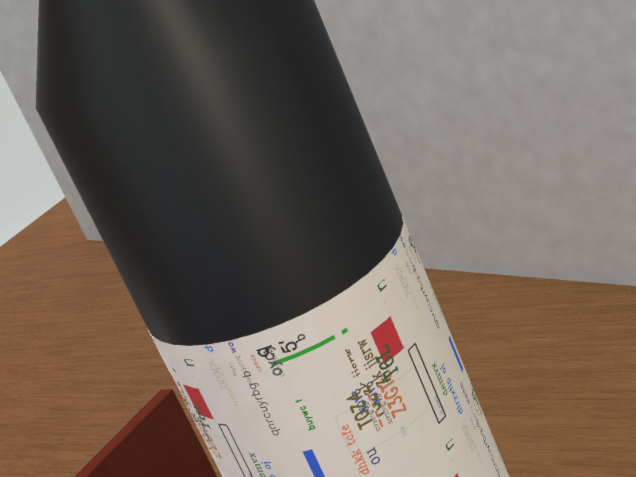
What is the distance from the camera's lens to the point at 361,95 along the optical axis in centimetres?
389.4

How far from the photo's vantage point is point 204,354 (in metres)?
0.38

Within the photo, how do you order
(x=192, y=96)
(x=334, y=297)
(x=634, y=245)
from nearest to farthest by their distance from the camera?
(x=192, y=96) < (x=334, y=297) < (x=634, y=245)

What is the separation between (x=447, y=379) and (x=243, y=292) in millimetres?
78

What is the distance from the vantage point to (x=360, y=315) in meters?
0.38

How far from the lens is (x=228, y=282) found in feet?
1.20

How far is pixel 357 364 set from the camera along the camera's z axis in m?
0.38

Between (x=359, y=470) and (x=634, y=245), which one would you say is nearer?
(x=359, y=470)

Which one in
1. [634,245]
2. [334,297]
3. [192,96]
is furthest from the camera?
[634,245]

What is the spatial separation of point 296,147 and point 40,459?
149.29 inches

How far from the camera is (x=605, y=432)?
9.711ft

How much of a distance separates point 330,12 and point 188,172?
349.8 centimetres

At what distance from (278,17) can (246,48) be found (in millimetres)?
15

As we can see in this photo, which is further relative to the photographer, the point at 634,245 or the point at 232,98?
the point at 634,245

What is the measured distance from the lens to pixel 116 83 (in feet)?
1.14

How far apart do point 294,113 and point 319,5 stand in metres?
3.51

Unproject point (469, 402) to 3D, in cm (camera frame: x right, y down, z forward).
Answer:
(4.9, 5.3, 41.6)

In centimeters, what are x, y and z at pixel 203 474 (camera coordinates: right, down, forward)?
(-14.1, 28.8, 158.4)

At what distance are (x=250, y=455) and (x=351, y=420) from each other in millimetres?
35

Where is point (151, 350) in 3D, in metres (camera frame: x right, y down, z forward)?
(-0.567, 0.383, 4.406)

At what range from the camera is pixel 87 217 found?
569.0cm

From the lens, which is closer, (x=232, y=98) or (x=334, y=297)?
(x=232, y=98)

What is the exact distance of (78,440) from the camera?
4.00 meters
